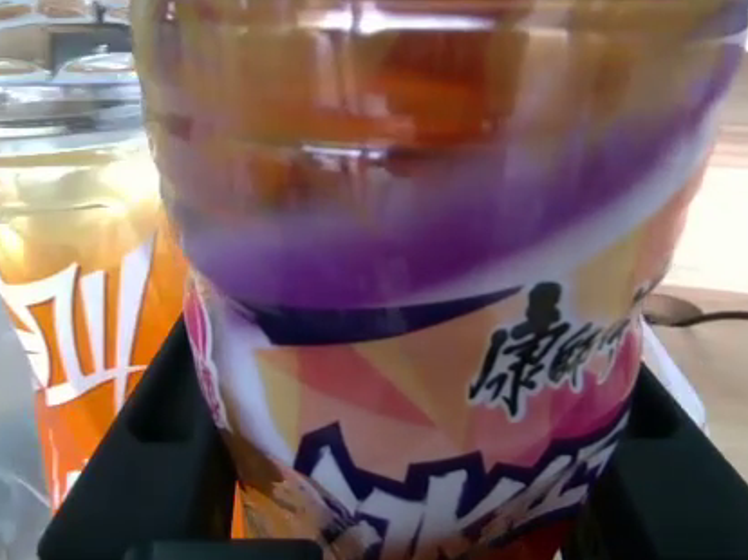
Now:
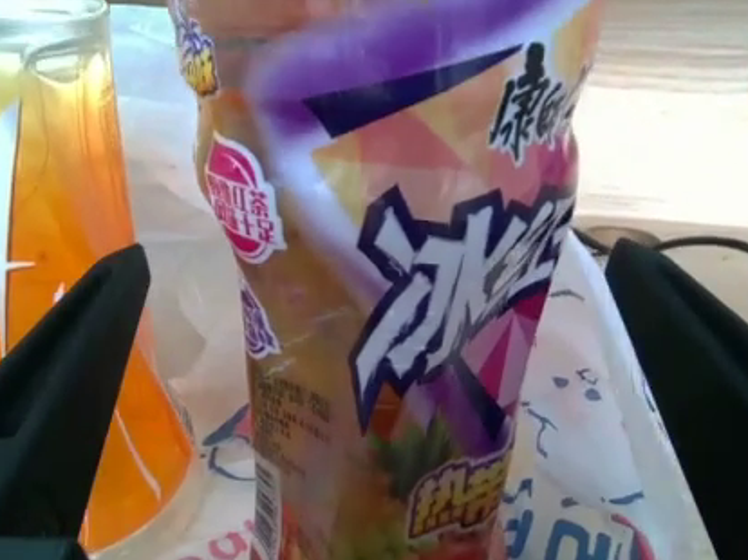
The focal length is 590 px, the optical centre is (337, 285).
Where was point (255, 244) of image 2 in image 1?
moved
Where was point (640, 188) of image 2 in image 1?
[680, 256]
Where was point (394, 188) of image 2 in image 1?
moved
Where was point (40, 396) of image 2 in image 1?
on the gripper
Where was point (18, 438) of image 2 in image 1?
on the gripper
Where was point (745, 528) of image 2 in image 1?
on the gripper
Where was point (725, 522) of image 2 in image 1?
out of view
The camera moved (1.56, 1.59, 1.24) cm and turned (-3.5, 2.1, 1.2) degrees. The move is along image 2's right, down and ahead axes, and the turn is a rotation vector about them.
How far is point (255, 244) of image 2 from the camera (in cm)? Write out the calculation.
Same point in image 1: it moved, so can't triangulate
Depth ≈ 7.7 cm
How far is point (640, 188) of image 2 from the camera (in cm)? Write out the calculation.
Same point in image 1: (680, 256)
Lens distortion: small
With the camera's turn undone = (680, 256) rotated by (3.5, -2.1, -1.2) degrees = (652, 214)
Parallax in y = 214 − 188 = 26 px
Pixels from centre = 214 − 285 = -71 px
Depth = (focal length × move down − pixels from centre × move ahead) / parallax = (590 × 1.59 − (-71) × 1.24) / 26 = (938.1 − (-88.04)) / 26 = 1026.14 / 26 = 39.5 cm
